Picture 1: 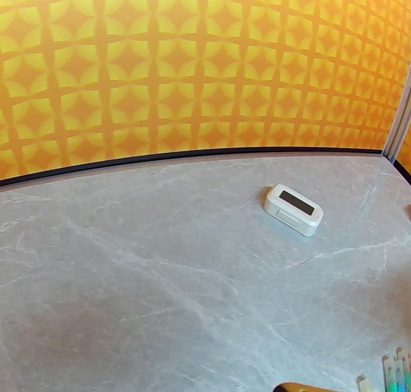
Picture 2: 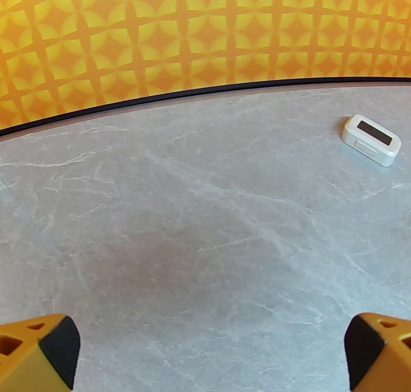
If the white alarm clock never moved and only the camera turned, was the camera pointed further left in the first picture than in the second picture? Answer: no
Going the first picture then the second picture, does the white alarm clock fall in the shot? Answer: no
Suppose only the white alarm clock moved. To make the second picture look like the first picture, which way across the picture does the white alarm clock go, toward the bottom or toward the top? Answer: toward the bottom
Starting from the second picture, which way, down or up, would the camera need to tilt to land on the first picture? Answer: up
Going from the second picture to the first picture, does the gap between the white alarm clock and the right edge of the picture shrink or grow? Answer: grow
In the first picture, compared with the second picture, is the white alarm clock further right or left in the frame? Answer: left
